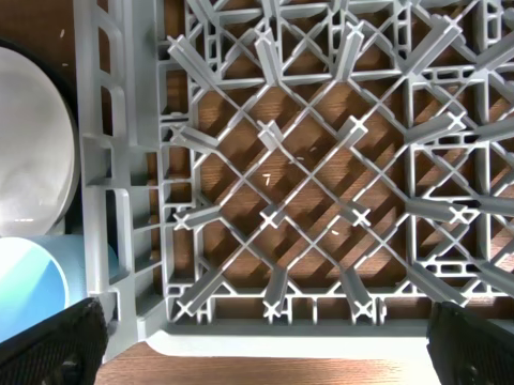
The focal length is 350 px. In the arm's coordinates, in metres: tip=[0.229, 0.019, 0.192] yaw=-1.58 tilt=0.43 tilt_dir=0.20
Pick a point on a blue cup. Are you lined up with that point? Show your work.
Blue cup: pixel (15, 294)
Going straight down, the gripper lands at: (292, 231)
Gap right in the picture ≈ -0.210 m
Gap up in the picture ≈ -0.046 m
Picture right, in the arm's axes = (cos(yaw), sin(yaw)) = (cos(-1.58), sin(-1.58)) = (-0.009, -1.000)
Picture up, in the arm's axes = (-sin(yaw), cos(yaw)) = (1.000, -0.009)
Move = gap right * picture right + gap up * picture up = -0.210 * (-0.009, -1.000) + (-0.046) * (1.000, -0.009) = (-0.044, 0.210) m
Target = tip + move = (0.229, 0.019) + (-0.044, 0.210) = (0.185, 0.229) m
Distance to move = sqrt((-0.044)^2 + 0.210^2) = 0.215 m
Lined up (within 0.02 m)? 0.215 >= 0.02, so no
